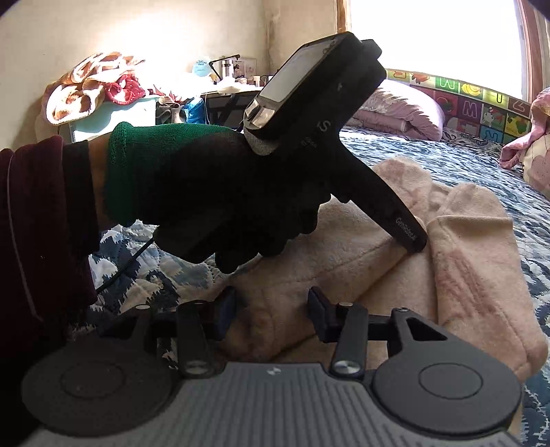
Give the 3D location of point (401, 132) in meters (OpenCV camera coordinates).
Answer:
(0.612, -0.473, 1.035)

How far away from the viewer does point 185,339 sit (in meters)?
0.068

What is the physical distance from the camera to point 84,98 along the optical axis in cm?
78.5

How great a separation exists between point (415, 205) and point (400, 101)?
1009 millimetres

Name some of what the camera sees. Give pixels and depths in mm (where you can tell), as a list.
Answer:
- green cuff (130, 166): 119 mm
- fleece (275, 309): 143 mm
- dark red sleeve (41, 220)

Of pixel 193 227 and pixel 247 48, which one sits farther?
pixel 247 48

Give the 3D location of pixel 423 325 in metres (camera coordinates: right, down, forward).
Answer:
(0.052, 0.032, 0.073)

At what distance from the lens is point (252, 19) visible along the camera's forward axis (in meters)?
1.670

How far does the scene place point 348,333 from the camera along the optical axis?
0.239ft

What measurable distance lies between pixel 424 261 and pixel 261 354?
5.84 inches

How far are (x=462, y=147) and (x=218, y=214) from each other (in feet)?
4.857

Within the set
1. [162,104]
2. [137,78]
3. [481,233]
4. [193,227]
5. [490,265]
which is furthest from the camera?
[162,104]

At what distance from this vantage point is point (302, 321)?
0.143m

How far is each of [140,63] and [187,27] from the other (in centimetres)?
66.9

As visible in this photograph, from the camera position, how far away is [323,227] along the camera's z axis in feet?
0.680

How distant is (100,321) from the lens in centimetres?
15.4

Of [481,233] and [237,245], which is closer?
[237,245]

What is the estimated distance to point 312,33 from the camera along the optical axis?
1610 mm
